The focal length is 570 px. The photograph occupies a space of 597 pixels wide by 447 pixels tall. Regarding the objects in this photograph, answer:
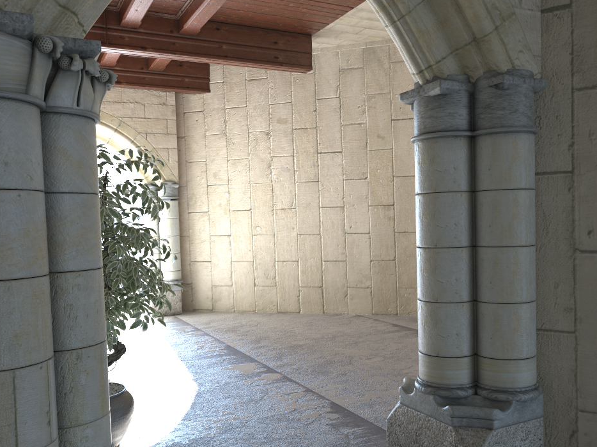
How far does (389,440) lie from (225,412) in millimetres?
1249

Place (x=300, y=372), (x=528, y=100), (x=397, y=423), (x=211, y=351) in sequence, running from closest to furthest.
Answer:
(x=528, y=100) < (x=397, y=423) < (x=300, y=372) < (x=211, y=351)

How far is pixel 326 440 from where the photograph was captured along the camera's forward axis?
299 cm

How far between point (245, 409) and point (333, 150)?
13.8ft

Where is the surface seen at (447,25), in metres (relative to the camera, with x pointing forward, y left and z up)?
(2.30, -0.60, 0.79)

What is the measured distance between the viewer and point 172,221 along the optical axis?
24.6 feet

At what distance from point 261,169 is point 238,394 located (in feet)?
13.2

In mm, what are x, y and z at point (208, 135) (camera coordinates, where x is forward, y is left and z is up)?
(7659, 1198, 1170)

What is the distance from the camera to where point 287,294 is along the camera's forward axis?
289 inches

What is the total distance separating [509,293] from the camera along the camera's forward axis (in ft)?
7.47

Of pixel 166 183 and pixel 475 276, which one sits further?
pixel 166 183

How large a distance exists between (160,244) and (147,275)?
4526mm

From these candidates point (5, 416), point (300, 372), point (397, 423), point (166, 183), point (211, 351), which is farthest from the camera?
point (166, 183)

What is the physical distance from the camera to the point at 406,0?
7.40 feet

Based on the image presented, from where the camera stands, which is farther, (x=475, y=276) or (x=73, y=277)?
(x=475, y=276)

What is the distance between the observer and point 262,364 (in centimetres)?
468

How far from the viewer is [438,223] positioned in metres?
2.36

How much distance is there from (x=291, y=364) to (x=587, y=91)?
10.3 ft

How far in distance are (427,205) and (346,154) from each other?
4740mm

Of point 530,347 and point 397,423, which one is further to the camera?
point 397,423

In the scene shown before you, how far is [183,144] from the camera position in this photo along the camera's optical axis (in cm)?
778

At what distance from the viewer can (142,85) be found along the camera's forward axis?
7.24 m

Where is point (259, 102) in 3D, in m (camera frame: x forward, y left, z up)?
(7.42, 0.50, 1.56)
